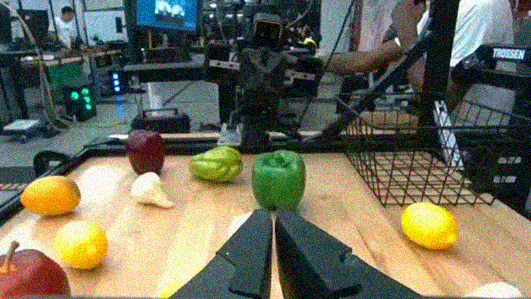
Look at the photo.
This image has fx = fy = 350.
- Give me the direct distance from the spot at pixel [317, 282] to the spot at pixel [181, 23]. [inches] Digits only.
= 67.9
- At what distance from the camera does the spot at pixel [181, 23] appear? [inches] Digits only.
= 64.4
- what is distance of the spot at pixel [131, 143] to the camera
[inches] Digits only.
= 24.6
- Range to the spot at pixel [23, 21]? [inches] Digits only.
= 155.6
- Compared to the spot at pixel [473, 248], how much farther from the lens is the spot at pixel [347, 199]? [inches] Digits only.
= 4.9
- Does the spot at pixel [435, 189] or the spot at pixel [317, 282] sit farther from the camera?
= spot at pixel [435, 189]
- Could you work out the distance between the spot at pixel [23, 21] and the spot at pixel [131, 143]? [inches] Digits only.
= 175.1
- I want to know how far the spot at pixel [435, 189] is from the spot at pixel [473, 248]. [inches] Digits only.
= 6.4
